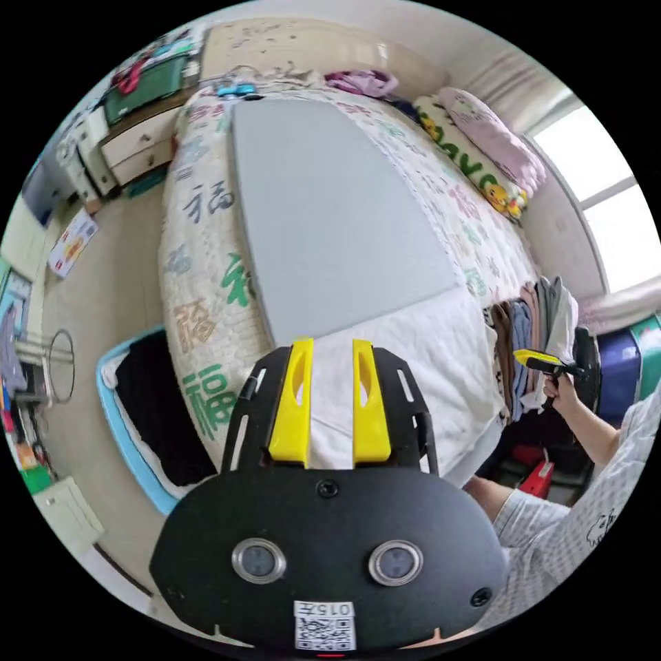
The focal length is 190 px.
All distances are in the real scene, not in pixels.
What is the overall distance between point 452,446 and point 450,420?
2.42 inches

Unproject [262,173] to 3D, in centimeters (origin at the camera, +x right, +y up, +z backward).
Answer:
(-15.0, 33.9, -29.6)

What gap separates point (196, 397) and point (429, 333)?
39.9 centimetres

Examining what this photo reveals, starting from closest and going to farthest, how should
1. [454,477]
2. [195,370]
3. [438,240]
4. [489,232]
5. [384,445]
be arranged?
[384,445] → [195,370] → [454,477] → [438,240] → [489,232]

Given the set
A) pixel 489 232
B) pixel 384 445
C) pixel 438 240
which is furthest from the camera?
pixel 489 232

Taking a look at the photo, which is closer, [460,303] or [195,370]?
[195,370]

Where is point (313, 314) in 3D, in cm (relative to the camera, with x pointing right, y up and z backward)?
(-3.1, 3.4, -28.1)

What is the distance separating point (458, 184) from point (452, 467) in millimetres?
1039

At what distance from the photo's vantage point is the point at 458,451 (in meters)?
0.32

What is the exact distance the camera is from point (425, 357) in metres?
0.31

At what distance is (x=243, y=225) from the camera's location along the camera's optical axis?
276 millimetres

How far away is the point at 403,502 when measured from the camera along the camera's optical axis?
1.59 inches

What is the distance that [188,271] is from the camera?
255mm

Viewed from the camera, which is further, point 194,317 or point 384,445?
point 194,317

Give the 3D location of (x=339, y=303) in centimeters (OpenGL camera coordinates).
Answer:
(0.7, 5.3, -29.5)

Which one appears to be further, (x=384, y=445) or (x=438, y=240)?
(x=438, y=240)

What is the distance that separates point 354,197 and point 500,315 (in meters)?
0.47

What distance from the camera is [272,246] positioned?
0.915 ft

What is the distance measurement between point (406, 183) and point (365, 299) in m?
0.43

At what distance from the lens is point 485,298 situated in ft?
1.48

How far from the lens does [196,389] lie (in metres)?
0.23

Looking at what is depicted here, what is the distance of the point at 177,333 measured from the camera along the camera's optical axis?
242mm

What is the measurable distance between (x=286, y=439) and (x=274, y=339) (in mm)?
210
